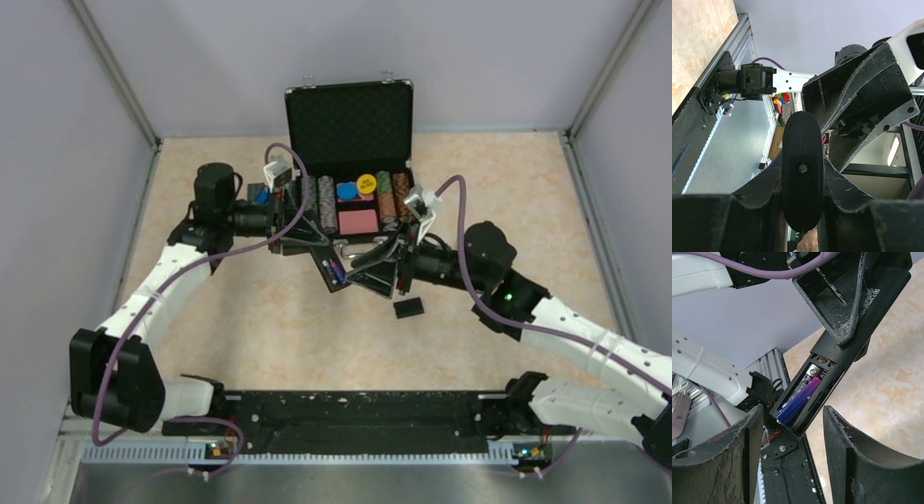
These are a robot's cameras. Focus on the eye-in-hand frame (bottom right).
Operator: What's the lateral misalignment of the remote control located at 841,348 relative to the jaws?
[A] left: 4 cm [B] right: 4 cm
Robot: B
Operator: Robot, is the batteries located at 801,400 under 4 cm from your finger tips?
[A] No [B] Yes
Robot: B
Operator: how far do I still have to push forward to be even with the remote control located at 841,348
[A] 4 cm [B] 7 cm
Robot: A
